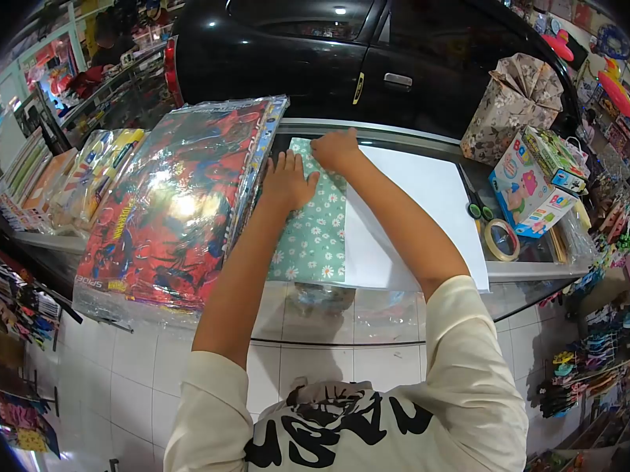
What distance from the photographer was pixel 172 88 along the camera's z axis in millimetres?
828

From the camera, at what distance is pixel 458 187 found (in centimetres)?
44.0

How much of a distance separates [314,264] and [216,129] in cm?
38.0

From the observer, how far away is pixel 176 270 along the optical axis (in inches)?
11.53

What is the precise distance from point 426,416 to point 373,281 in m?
0.196

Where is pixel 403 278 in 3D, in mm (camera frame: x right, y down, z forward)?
(129, 61, 336)

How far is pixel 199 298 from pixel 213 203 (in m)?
0.150

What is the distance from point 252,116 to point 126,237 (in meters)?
0.364

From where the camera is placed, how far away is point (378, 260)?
1.126 feet

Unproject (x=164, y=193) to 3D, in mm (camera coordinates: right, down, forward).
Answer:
(-266, -78, 363)

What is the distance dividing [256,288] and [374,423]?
0.671 feet

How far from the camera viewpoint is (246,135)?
441mm

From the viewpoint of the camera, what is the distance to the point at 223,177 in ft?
1.245

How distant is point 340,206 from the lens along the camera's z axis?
393mm

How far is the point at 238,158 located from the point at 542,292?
3.069 ft

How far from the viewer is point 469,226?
393 millimetres

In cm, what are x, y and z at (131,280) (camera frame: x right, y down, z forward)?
(-27.1, 6.3, 27.7)

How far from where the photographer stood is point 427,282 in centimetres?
26.5
